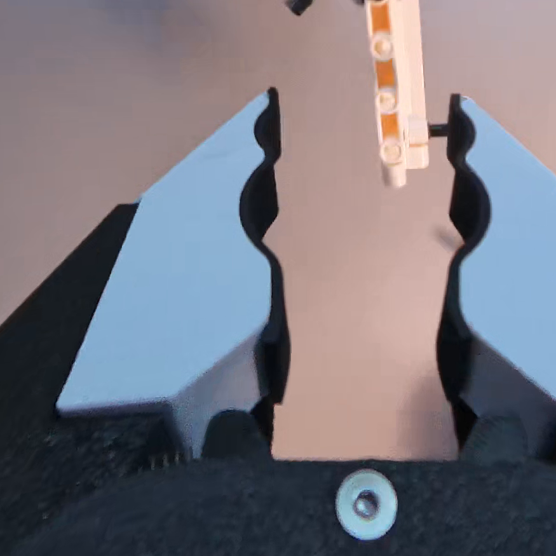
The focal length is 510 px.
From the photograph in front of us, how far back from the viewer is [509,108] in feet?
0.797

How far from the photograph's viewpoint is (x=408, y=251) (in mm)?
244

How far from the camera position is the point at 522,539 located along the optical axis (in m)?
0.052

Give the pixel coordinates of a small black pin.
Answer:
(439,128)

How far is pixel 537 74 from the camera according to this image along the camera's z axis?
9.54 inches

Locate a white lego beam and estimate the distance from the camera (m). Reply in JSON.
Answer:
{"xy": [386, 37], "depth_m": 0.131}
